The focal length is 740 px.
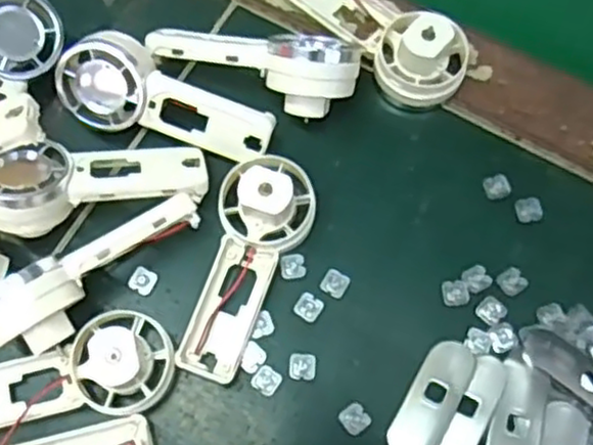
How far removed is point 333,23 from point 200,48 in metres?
0.065

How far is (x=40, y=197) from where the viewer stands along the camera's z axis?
0.288 meters

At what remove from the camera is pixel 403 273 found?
0.309 metres

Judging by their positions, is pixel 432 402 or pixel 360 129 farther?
pixel 360 129

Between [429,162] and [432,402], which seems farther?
[429,162]

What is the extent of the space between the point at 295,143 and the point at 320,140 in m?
0.011

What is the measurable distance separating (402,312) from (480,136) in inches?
3.46

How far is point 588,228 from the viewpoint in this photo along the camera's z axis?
315mm

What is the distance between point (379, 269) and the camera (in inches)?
12.18

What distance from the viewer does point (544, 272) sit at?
30.8 centimetres

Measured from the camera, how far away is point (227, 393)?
293mm

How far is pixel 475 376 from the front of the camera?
29.3 centimetres

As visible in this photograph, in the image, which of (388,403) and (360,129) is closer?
(388,403)

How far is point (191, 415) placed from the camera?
291 millimetres

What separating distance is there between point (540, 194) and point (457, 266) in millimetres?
48

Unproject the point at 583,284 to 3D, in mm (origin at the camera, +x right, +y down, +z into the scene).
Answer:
(117, 25, 308)

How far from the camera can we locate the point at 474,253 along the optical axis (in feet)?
1.019

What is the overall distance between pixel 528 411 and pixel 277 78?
167mm

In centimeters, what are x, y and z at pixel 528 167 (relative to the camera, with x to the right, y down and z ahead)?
(10.0, -2.4, 32.4)

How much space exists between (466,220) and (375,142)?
52 mm

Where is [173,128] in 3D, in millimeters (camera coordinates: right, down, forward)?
(-53, -40, 313)
